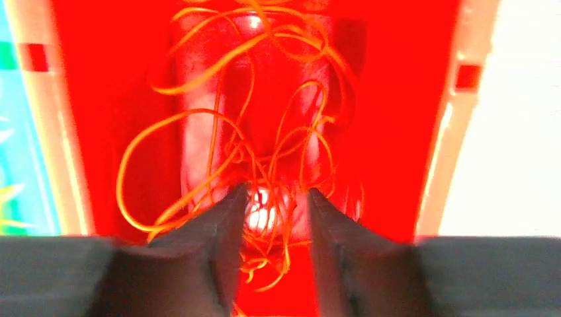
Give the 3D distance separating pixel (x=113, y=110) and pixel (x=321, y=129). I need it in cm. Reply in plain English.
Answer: The actual distance between pixel (x=113, y=110) and pixel (x=321, y=129) is close to 9.4cm.
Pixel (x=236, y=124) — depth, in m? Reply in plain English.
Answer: From where the picture was taken, pixel (x=236, y=124) is about 0.151m away.
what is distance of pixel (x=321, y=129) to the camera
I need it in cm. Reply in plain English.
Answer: The z-distance from the camera to pixel (x=321, y=129) is 15.0cm.
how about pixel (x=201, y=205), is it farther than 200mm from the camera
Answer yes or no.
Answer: No.
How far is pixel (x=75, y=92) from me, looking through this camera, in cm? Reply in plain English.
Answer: Along the camera's viewing axis, pixel (x=75, y=92) is 8.0cm out.
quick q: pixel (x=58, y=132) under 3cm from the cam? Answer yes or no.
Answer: No.
